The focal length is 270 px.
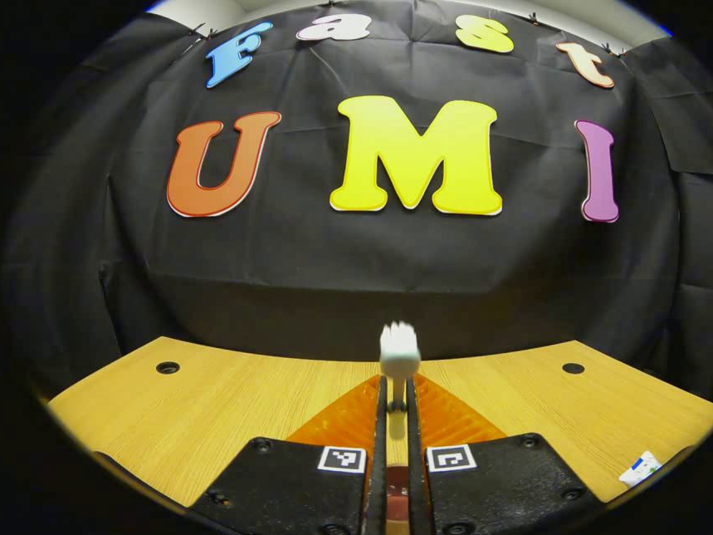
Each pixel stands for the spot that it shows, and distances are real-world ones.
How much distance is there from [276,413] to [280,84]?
2.334 feet

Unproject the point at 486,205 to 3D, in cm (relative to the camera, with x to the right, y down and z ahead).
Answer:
(24.5, -13.6, 45.0)

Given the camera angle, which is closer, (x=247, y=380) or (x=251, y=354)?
(x=247, y=380)

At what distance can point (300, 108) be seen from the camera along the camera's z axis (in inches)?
17.60

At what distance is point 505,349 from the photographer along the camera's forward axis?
49.2 centimetres

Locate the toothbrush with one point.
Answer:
(399,352)

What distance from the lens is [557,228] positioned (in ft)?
1.442

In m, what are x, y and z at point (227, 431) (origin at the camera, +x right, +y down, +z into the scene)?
(-0.186, 0.243, 0.259)

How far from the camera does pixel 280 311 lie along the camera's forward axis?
19.05 inches

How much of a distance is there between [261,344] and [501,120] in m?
0.737

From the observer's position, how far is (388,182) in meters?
0.450

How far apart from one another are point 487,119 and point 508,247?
31.6 centimetres

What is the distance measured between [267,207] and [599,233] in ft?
2.370

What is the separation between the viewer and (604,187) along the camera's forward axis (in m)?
0.389

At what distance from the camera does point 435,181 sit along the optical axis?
44.6cm

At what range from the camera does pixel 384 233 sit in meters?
0.460
